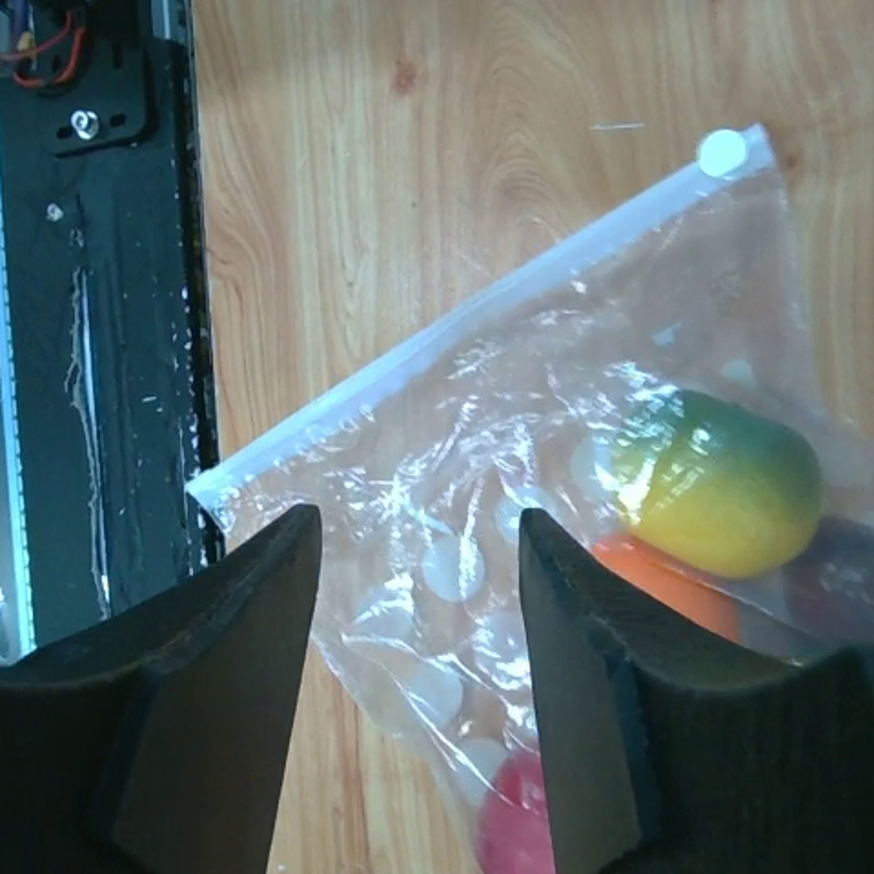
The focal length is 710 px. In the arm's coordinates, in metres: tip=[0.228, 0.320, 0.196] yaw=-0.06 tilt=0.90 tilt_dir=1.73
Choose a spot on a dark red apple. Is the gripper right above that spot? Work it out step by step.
Dark red apple: at (512, 818)
Spot straight below the gripper: (538, 476)
Offset right in the image ≈ -0.001 m
Offset up in the image ≈ -0.128 m
Image right, in the arm's axes = (cos(yaw), sin(yaw)) = (cos(-0.06), sin(-0.06)) = (0.998, -0.060)
Image up, in the arm's axes = (-sin(yaw), cos(yaw)) = (0.060, 0.998)
Move = offset right × image right + offset up × image up = -0.001 × (0.998, -0.060) + (-0.128) × (0.060, 0.998) = (-0.009, -0.128) m
Target = tip + move = (0.228, 0.320) + (-0.009, -0.128) = (0.219, 0.192) m
Distance to move = √((-0.009)² + (-0.128)²) = 0.128 m
Lined up (within 0.02 m)? 0.128 ≥ 0.02, so no
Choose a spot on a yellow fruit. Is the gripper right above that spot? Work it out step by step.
Yellow fruit: at (718, 481)
Spot straight below the gripper: (538, 476)
Offset right in the image ≈ 0.070 m
Offset up in the image ≈ 0.004 m
Image right, in the arm's axes = (cos(yaw), sin(yaw)) = (cos(-0.06), sin(-0.06)) = (0.998, -0.060)
Image up, in the arm's axes = (-sin(yaw), cos(yaw)) = (0.060, 0.998)
Move = offset right × image right + offset up × image up = 0.070 × (0.998, -0.060) + 0.004 × (0.060, 0.998) = (0.070, 0.000) m
Target = tip + move = (0.228, 0.320) + (0.070, 0.000) = (0.298, 0.320) m
Distance to move = √(0.070² + 0.000²) = 0.070 m
Lined up (within 0.02 m)? 0.070 ≥ 0.02, so no
